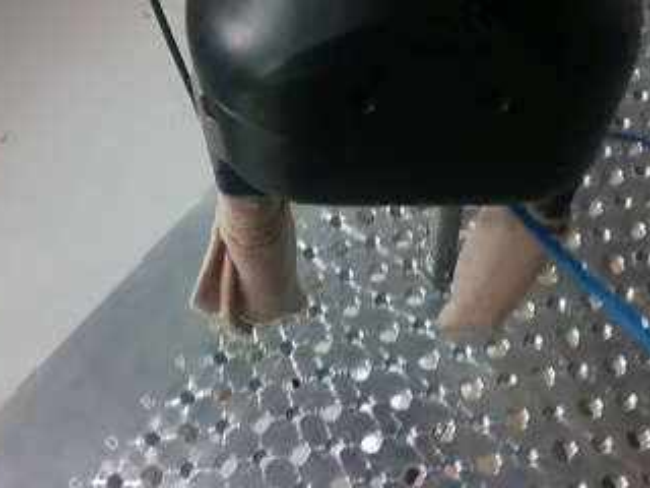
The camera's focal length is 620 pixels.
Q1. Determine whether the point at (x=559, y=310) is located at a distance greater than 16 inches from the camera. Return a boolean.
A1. False

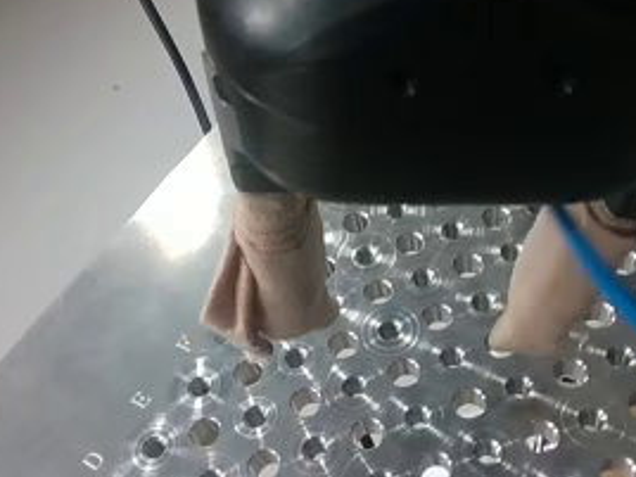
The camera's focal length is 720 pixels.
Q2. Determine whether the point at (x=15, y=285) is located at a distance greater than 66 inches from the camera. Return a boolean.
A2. False

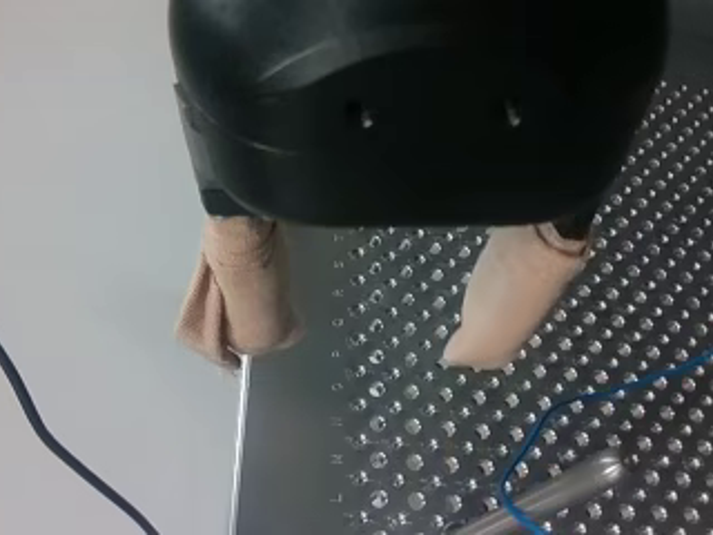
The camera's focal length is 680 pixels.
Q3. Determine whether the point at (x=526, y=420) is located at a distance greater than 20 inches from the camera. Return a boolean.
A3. False

